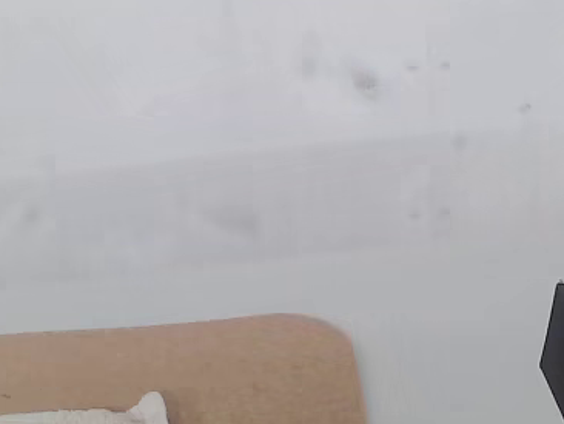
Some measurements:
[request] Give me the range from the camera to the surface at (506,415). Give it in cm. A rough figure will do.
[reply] 38 centimeters
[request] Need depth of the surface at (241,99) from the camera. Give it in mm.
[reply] 725 millimeters
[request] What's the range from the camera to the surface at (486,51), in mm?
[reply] 708 millimeters
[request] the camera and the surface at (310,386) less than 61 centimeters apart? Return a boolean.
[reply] true
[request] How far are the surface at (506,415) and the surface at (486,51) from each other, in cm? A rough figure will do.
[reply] 41 centimeters
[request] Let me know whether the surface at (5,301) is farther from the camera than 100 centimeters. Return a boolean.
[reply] false
